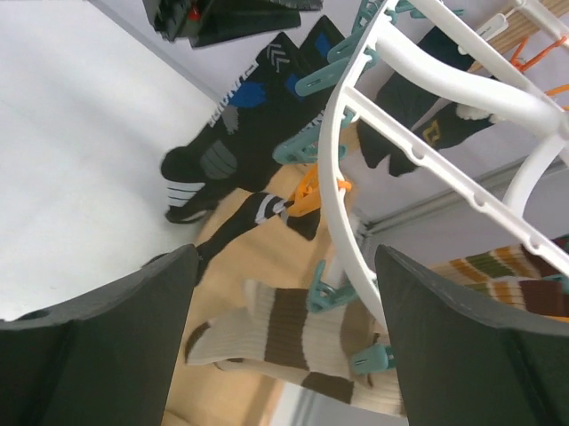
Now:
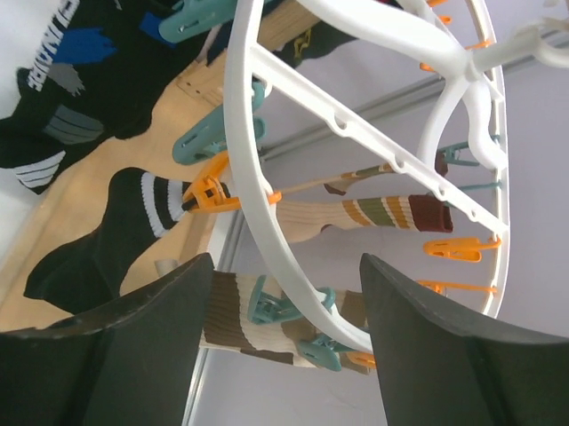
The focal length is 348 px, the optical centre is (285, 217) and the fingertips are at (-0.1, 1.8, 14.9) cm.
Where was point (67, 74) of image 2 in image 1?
[231, 114]
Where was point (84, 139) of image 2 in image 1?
[221, 175]
